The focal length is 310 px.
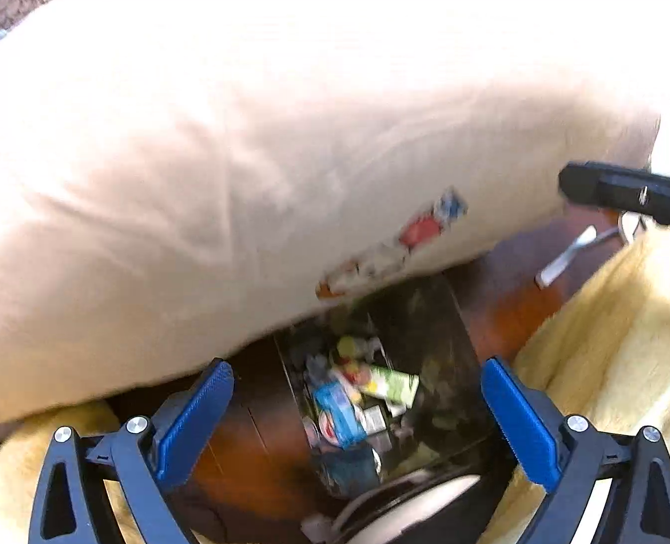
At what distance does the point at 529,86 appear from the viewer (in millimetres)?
119

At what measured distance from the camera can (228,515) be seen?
0.36 meters

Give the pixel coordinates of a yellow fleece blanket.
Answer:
(622, 331)

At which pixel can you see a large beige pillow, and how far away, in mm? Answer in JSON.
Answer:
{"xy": [210, 177], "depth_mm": 95}

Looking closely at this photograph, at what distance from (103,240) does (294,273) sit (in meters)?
0.10

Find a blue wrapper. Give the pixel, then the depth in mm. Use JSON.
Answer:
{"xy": [338, 411], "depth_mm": 408}

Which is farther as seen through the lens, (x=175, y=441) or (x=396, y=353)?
(x=396, y=353)

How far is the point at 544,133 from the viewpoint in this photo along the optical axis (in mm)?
147

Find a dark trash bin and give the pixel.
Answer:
[438,331]

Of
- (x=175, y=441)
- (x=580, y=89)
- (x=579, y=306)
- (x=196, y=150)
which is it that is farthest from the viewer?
(x=579, y=306)

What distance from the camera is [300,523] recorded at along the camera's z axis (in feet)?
1.19

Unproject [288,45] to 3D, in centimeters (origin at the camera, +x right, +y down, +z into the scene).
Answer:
(-1.7, -7.7, 8.3)

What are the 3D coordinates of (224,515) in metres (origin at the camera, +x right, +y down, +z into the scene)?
(-0.190, 0.393, 0.356)

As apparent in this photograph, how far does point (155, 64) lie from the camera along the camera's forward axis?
7.0 cm

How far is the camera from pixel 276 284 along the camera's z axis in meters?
0.17

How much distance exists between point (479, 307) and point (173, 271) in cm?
56.4

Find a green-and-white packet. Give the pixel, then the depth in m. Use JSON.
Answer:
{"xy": [392, 386], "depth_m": 0.429}

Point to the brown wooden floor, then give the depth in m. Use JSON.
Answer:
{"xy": [508, 297], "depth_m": 0.573}

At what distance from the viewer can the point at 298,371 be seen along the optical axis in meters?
0.44

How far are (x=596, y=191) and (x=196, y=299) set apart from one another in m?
0.18

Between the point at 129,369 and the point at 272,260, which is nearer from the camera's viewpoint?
the point at 272,260

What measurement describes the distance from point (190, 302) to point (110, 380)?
11.2 cm

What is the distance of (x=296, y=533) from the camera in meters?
0.36
